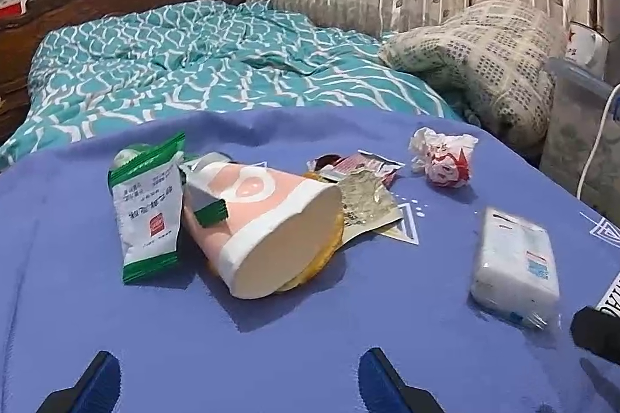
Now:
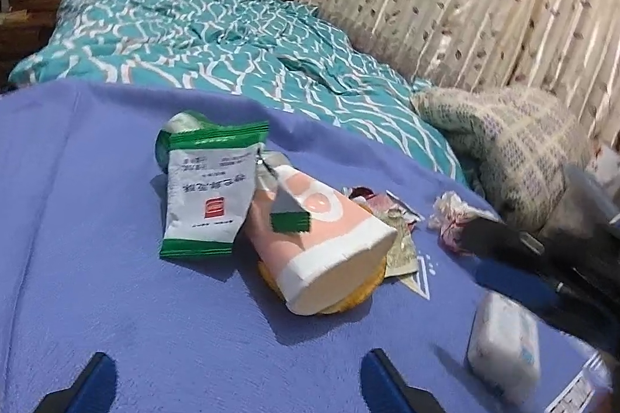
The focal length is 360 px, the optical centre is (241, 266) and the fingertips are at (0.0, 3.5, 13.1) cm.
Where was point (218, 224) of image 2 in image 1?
[161, 238]
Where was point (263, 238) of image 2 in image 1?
[198, 237]
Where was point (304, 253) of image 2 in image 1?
[232, 238]
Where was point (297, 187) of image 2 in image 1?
[227, 179]
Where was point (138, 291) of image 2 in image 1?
[110, 317]
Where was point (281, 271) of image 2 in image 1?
[218, 262]
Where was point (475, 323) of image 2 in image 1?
[473, 254]
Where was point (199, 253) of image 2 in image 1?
[153, 269]
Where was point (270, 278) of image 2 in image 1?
[217, 272]
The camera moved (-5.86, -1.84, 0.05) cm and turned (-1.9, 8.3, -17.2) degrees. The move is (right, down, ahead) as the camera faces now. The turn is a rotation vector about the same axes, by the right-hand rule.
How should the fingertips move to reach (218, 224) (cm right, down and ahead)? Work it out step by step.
Match in image 1: (161, 238)
Lens distortion: small
Corrected for the turn = (161, 238) rotated by (1.9, -8.3, 17.2) degrees = (119, 193)
Shift in x = 119 - 218 = -99 px
Pixels from centre = 119 - 241 = -122 px
Depth = (focal length * move right - pixels from centre * move ahead) / shift = (360 * (-5.86) - (-122) * 0.05) / (-99) = (-2109.6 - (-6.1)) / (-99) = -2103.5 / (-99) = 21.2 cm
Right of the camera = (x - centre x) * depth / focal length = (218 - 241) * 21.2 / 360 = -1.4 cm
Down from the camera = (y - centre y) * depth / focal length = (224 - 266) * 21.2 / 360 = -2.5 cm
Offset = (right, down, depth) - fingertips = (-1.4, -2.5, 21.2) - (0.0, 3.5, 13.1) = (-1.4, -6.0, 8.1) cm
Between the fingers? no
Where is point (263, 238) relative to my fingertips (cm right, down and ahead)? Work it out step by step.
Match in image 1: (198, 237)
Lens distortion: small
Corrected for the turn = (198, 237) rotated by (1.9, -8.3, 17.2) degrees = (157, 204)
Shift in x = 157 - 263 = -106 px
Pixels from centre = 157 - 241 = -84 px
Depth = (focal length * move right - pixels from centre * move ahead) / shift = (360 * (-5.86) - (-84) * 0.05) / (-106) = (-2109.6 - (-4.2)) / (-106) = -2105.4 / (-106) = 19.9 cm
Right of the camera = (x - centre x) * depth / focal length = (263 - 241) * 19.9 / 360 = 1.2 cm
Down from the camera = (y - centre y) * depth / focal length = (238 - 266) * 19.9 / 360 = -1.5 cm
Offset = (right, down, depth) - fingertips = (1.2, -1.5, 19.9) - (0.0, 3.5, 13.1) = (1.2, -5.0, 6.8) cm
Between the fingers? no
